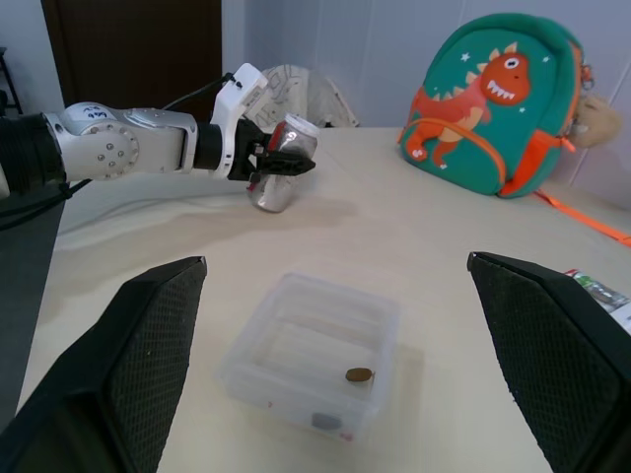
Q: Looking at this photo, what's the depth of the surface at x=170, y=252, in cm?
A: 39.5 cm.
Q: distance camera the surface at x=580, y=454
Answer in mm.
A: 63 mm.
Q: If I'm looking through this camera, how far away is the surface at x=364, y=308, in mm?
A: 353 mm.
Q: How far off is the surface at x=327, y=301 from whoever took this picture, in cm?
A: 35.6 cm.
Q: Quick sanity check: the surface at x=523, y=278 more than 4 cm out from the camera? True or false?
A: True.
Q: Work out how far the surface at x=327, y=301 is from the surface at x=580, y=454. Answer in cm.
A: 29.5 cm.
